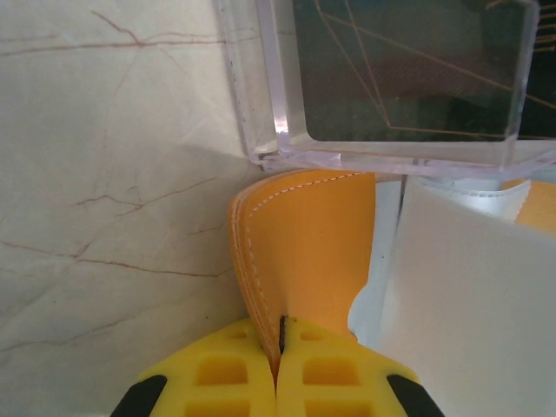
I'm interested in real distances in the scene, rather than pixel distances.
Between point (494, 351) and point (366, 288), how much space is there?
0.039 metres

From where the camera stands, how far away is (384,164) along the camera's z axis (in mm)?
62

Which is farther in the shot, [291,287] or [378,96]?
[291,287]

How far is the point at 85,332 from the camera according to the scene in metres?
0.067

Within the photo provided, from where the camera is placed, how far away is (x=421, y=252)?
0.101 meters

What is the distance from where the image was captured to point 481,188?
0.094m

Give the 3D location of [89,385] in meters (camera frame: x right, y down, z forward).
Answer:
(-0.038, 0.037, 0.071)

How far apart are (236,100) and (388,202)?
56mm

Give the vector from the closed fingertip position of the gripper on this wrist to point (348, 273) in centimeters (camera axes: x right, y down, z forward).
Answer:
(2.2, -1.6, 0.8)

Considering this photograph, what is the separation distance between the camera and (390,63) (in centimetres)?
6.0

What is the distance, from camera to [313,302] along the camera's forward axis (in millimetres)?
95

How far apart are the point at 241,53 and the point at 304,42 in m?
0.013

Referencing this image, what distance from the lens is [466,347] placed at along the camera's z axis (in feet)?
0.328

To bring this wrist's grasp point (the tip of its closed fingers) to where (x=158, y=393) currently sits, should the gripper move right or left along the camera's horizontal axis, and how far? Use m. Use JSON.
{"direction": "left", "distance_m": 0.020}

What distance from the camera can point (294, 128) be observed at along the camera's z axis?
0.076m

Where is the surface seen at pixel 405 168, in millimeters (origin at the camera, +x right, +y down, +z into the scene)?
(23, -7, 60)

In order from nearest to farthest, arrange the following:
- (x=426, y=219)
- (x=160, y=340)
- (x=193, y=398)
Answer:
(x=193, y=398) < (x=160, y=340) < (x=426, y=219)

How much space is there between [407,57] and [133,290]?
0.069 m

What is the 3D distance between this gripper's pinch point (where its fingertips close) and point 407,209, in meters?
0.053

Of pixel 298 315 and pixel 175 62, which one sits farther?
pixel 298 315

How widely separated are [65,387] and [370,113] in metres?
0.082

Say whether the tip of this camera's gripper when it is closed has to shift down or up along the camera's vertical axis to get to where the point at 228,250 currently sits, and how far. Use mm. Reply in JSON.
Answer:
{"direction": "up", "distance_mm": 25}

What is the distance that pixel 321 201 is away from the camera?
88 millimetres

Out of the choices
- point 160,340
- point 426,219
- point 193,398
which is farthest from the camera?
point 426,219

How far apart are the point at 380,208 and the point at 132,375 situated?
7.8cm

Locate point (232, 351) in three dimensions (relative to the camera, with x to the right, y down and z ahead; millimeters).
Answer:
(-8, 29, 71)

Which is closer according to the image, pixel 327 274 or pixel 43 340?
pixel 43 340
